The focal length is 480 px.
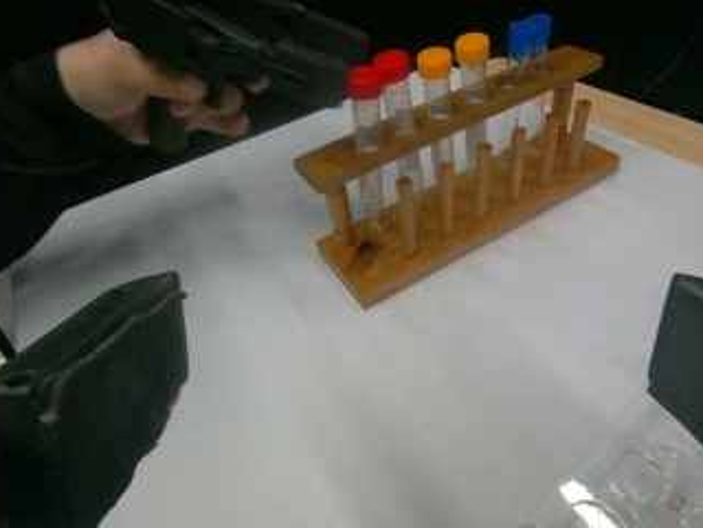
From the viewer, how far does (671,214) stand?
0.332 meters

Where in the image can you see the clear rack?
(653, 487)

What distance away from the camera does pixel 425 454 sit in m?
0.237

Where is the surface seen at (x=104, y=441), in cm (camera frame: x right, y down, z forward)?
(-3.3, 2.4, 6.5)

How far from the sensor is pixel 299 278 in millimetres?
346

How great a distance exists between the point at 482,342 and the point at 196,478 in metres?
0.173

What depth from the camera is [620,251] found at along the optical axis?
314mm

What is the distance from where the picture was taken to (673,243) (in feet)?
1.024

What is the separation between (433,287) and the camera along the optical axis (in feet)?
1.043

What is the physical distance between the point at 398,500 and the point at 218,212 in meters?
0.288

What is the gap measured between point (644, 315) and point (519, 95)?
0.163 m

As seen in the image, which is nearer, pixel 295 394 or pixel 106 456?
pixel 106 456

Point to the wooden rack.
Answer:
[453, 210]

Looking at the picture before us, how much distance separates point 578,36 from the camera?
142.0 cm

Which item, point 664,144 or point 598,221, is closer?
point 598,221

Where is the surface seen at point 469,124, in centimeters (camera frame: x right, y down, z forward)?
(7.7, -9.2, 31.1)

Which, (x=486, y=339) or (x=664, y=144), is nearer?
(x=486, y=339)

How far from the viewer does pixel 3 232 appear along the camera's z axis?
1.052ft

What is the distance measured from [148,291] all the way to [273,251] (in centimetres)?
29.3
